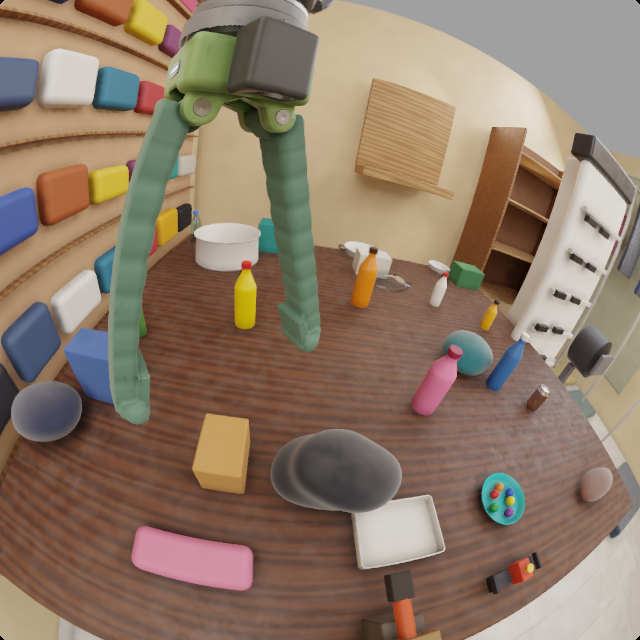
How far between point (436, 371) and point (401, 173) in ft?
6.327

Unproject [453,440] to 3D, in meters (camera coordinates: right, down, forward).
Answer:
(0.368, 0.332, 0.634)

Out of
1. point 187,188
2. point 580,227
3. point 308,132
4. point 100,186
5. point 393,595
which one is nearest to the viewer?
point 393,595

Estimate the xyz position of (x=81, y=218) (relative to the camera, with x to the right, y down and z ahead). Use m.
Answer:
(-0.918, -0.391, 0.705)

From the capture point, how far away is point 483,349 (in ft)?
2.809

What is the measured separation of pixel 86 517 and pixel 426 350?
1134 mm

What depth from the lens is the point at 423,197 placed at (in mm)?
2208

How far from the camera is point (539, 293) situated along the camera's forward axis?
1.013m

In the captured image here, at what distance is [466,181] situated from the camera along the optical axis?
210.4 centimetres

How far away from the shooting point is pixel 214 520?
1.276 feet

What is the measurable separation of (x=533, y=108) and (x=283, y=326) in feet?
11.207

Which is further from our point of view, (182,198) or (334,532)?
(182,198)

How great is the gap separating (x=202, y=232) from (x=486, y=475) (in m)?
1.568

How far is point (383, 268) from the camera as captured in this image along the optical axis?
4.641 ft

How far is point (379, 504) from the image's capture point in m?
0.394

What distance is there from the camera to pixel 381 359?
881mm

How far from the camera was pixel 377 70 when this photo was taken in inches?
60.27

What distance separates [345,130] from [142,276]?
92.23 inches

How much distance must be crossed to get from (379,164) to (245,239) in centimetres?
130.0

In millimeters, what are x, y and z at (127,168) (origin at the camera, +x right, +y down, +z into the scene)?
(-855, -673, 857)

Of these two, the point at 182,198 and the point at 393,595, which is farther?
the point at 182,198

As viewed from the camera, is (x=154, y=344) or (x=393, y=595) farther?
(x=154, y=344)

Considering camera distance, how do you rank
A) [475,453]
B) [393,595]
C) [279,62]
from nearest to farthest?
1. [279,62]
2. [393,595]
3. [475,453]
